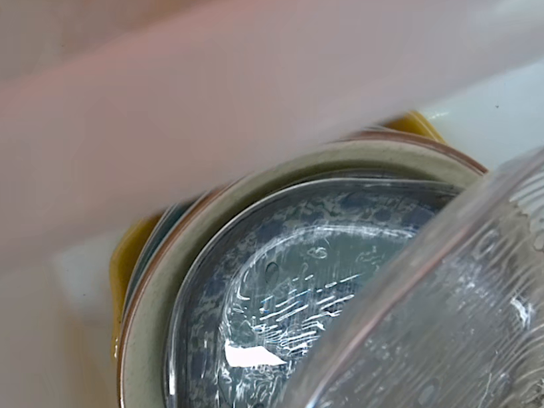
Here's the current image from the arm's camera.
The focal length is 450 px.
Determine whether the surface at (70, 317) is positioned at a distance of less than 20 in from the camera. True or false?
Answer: true
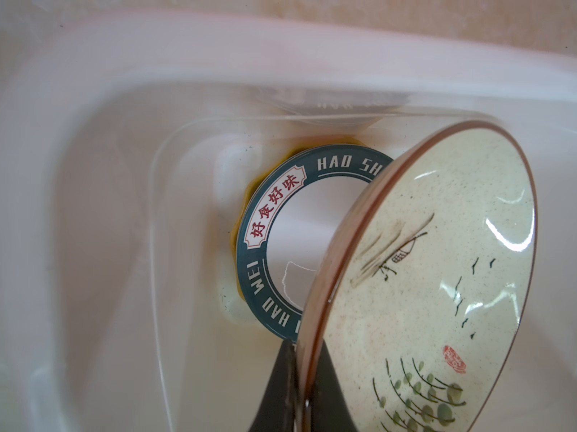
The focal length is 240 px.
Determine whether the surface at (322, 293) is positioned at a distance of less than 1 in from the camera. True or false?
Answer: false
